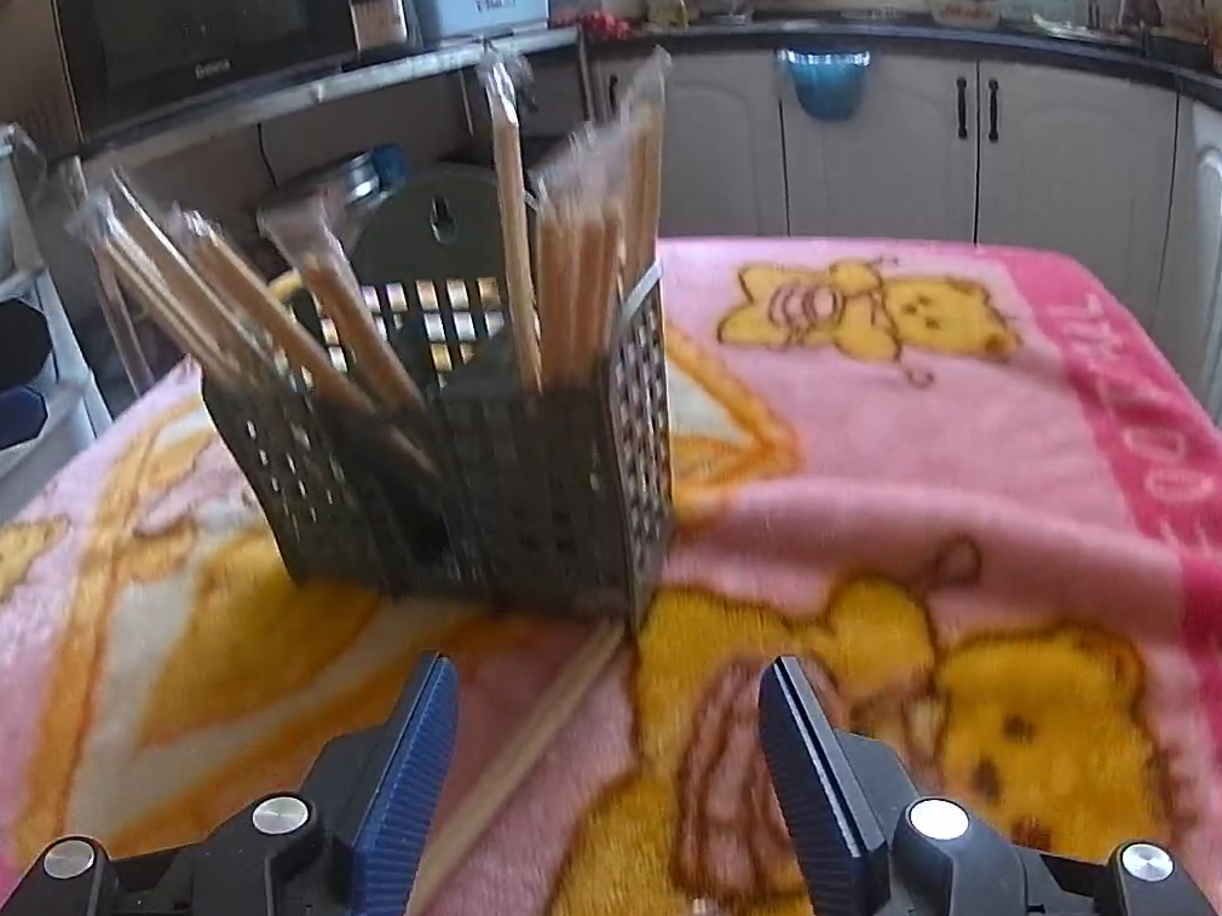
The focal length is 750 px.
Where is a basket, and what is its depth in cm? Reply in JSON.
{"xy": [543, 511], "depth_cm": 25.7}
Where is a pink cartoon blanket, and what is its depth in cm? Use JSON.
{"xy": [947, 478], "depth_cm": 32.8}
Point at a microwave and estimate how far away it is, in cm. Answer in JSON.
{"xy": [127, 30], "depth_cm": 62.2}
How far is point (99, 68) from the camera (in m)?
0.621
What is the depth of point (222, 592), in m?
0.331
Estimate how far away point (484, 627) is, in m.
0.293
